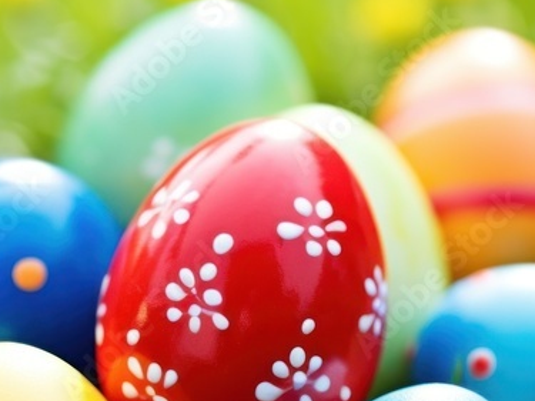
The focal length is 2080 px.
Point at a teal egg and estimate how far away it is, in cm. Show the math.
Location: (176, 93)
Edges: (67, 167), (281, 30)
Apparent span = sqrt((281 - 67)**2 + (167 - 30)**2) = 254 px
Real span ~ 4.6 cm
Depth = focal length * real span / apparent span = 2080 * 4.6 / 254 = 37.7 cm
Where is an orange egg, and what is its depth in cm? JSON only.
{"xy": [501, 149], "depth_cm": 37.9}
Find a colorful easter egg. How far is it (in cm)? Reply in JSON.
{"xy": [243, 306], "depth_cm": 31.1}
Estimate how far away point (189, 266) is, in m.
0.311
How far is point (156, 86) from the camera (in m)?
0.371
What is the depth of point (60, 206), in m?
0.345
